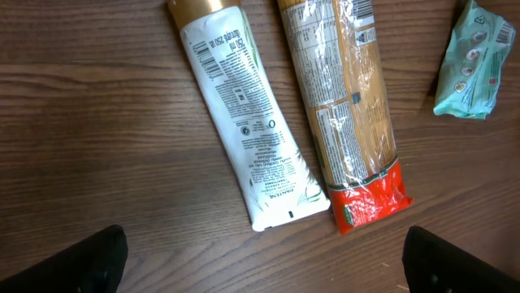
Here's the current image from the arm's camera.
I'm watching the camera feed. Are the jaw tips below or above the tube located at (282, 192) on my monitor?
below
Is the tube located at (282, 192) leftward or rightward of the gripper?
right
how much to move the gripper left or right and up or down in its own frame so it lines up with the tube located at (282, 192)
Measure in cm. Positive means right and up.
(1.8, -6.0)
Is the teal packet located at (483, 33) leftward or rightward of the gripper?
right
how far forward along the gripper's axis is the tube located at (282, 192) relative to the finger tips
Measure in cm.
11.3
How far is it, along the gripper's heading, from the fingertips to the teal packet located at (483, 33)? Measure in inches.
8.9
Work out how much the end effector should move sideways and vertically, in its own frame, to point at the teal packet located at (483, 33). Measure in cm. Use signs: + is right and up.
(23.1, 5.9)
